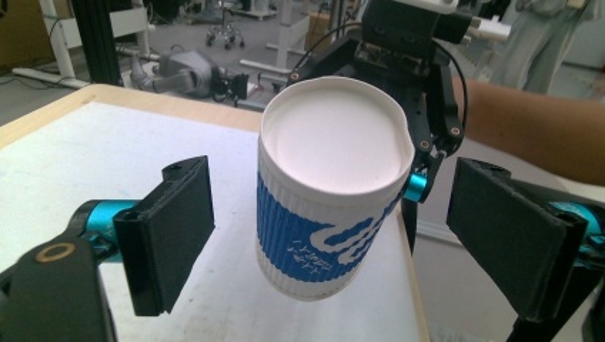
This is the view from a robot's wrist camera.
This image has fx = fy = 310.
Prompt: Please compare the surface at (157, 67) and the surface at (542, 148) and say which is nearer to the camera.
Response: surface at (542, 148)

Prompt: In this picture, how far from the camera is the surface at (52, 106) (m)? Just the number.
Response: 0.52

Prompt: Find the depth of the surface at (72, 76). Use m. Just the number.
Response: 1.90

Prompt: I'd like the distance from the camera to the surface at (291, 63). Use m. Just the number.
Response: 2.96

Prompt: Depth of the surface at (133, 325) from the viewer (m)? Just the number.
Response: 0.24

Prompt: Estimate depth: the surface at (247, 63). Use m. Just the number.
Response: 2.68

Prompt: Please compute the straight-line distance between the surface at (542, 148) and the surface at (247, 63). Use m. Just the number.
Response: 2.64

